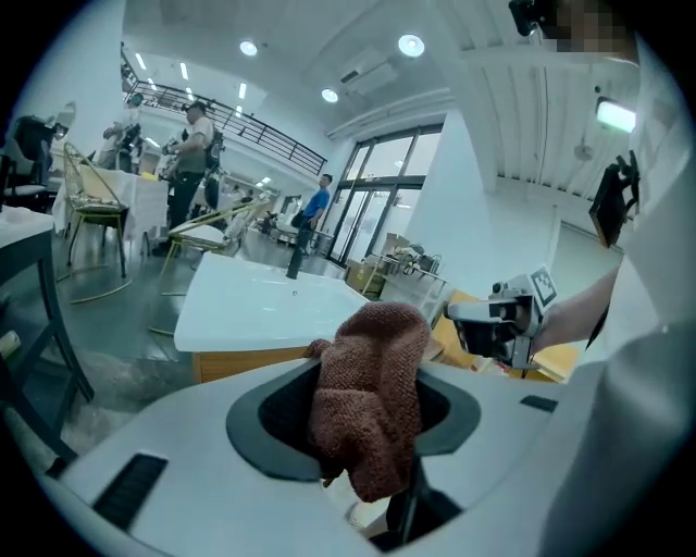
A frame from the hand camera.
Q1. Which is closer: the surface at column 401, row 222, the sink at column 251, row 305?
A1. The sink at column 251, row 305

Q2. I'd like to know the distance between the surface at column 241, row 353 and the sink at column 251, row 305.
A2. 0.13 m

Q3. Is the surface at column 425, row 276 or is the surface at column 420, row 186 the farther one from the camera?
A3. The surface at column 420, row 186

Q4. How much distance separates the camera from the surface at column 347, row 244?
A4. 4.47 m

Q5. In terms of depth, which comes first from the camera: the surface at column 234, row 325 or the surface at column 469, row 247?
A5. The surface at column 234, row 325

